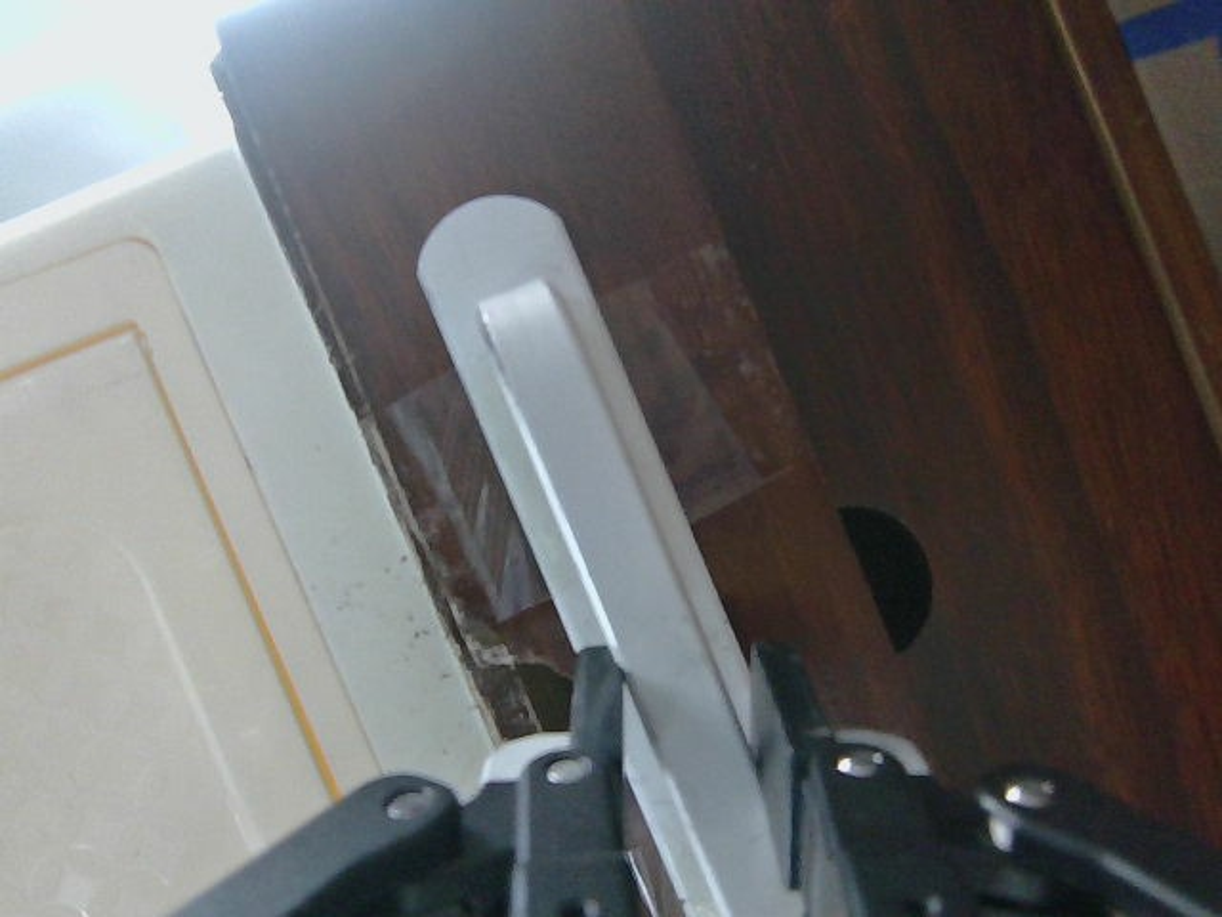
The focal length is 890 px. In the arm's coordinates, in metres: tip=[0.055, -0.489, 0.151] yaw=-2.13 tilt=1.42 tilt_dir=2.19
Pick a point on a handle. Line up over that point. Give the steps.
Handle: pixel (611, 554)
Going straight down, the gripper lands at: (718, 661)
Offset right in the image ≈ -0.023 m
Offset up in the image ≈ 0.016 m
Image right, in the arm's axes = (cos(yaw), sin(yaw)) = (cos(-2.13), sin(-2.13)) = (-0.531, -0.848)
Image up, in the arm's axes = (-sin(yaw), cos(yaw)) = (0.848, -0.531)
Move = offset right × image right + offset up × image up = -0.023 × (-0.531, -0.848) + 0.016 × (0.848, -0.531) = (0.026, 0.011) m
New position = tip + move = (0.055, -0.489) + (0.026, 0.011) = (0.081, -0.478) m
Distance to move = √(0.026² + 0.011²) = 0.028 m
Lined up already (within 0.02 m)? 0.028 ≥ 0.02, so no
